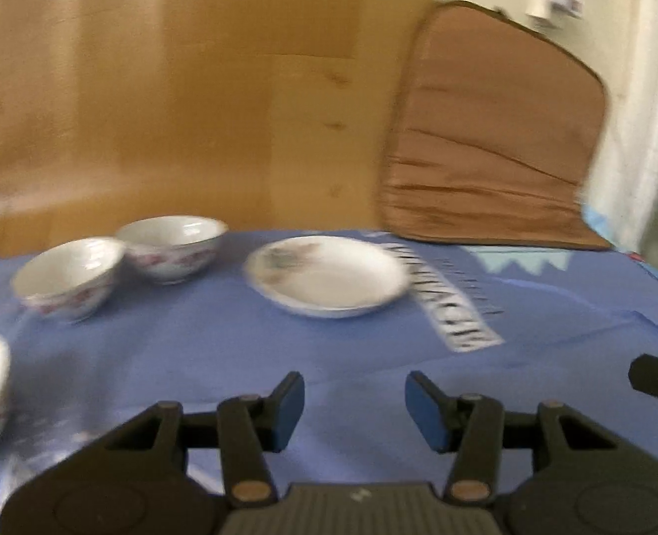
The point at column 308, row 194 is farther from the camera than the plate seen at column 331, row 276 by 12.9 cm.
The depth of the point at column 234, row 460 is 6.7 cm.
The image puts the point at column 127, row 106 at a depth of 34.1 cm.
